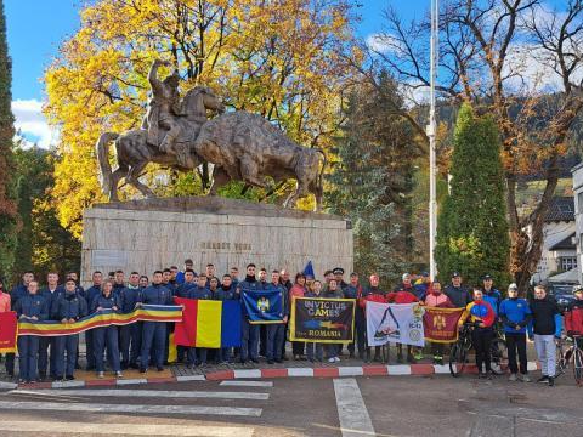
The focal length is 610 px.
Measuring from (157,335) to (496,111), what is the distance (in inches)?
705

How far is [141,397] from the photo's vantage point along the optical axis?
867 cm

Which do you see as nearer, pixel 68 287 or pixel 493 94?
pixel 68 287

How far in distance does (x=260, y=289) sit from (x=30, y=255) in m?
35.0

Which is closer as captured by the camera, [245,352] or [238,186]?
[245,352]

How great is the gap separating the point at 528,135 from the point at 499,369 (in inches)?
583

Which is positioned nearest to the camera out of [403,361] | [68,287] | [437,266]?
[68,287]

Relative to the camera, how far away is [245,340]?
11692mm

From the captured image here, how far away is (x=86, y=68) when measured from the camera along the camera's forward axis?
74.2 feet

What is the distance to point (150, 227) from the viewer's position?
13.9 meters

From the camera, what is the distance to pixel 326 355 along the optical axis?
487 inches

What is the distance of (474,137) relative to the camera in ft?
51.4

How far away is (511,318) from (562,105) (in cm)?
1594

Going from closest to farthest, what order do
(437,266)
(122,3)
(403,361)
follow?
(403,361), (437,266), (122,3)

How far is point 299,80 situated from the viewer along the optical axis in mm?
25413

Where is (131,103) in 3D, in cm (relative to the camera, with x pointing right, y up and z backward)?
(-622, 447, -2364)

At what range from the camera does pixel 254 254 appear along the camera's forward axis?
14811 millimetres

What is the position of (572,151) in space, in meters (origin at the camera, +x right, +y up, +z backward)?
(12.96, 3.11, -28.92)

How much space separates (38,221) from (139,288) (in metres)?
37.0

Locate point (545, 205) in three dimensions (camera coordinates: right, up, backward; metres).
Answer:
(9.86, 0.49, -24.27)

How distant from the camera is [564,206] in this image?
76528 mm

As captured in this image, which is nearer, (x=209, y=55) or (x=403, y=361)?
(x=403, y=361)

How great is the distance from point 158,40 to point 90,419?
20.0 meters
